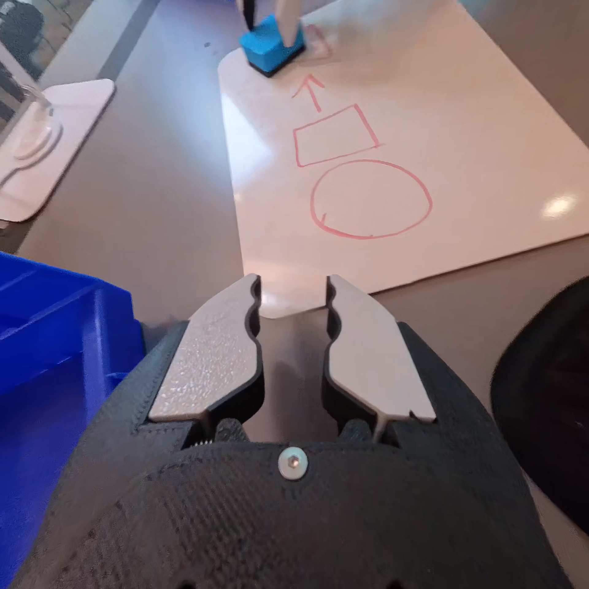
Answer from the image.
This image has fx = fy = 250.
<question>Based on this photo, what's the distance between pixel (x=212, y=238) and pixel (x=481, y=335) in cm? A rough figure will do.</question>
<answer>Roughly 20 centimetres.</answer>
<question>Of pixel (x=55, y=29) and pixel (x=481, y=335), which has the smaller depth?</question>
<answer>Pixel (x=481, y=335) is the nearer one.</answer>
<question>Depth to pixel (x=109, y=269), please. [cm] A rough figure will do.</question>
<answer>Estimated at 23 centimetres.</answer>
